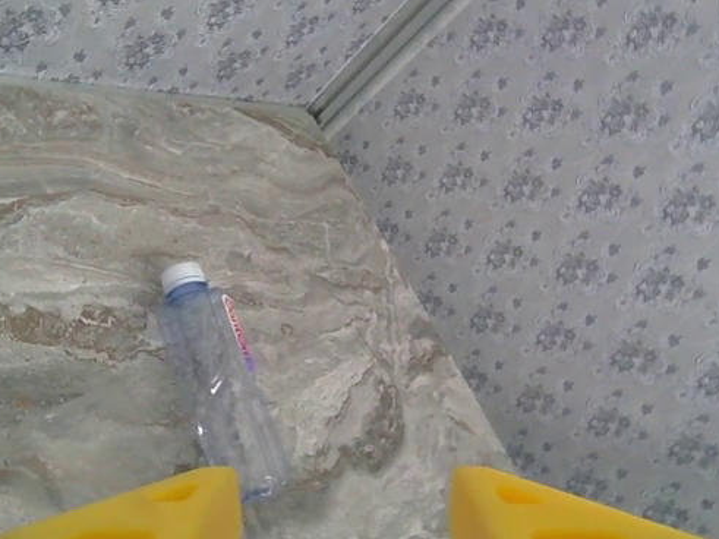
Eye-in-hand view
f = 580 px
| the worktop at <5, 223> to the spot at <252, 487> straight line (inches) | 9.8 |
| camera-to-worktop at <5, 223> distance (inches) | 15.3 |
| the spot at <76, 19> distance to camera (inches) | 18.3 |
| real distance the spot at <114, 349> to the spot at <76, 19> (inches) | 10.9 |
